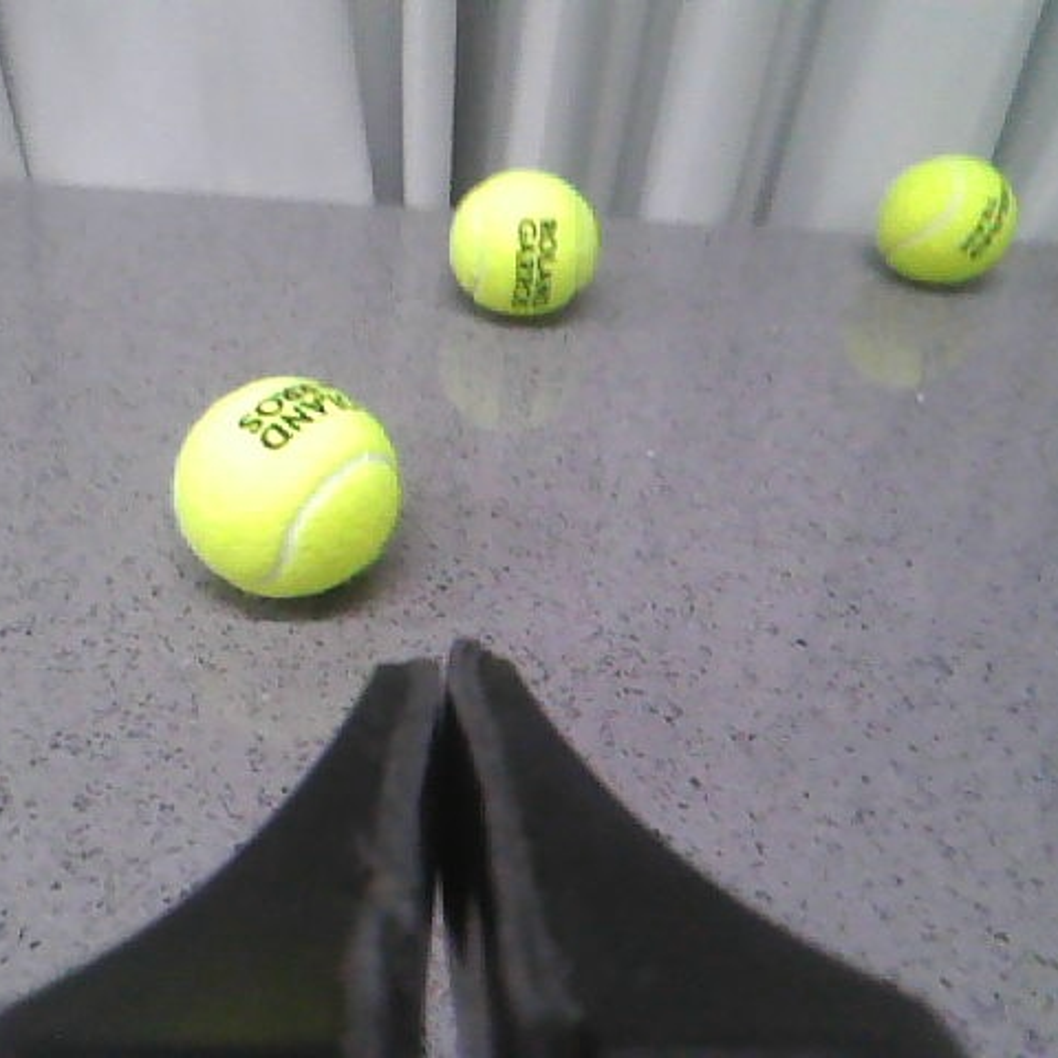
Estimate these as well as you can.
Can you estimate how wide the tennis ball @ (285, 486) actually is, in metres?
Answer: 0.069
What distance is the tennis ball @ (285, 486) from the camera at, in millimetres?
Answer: 305
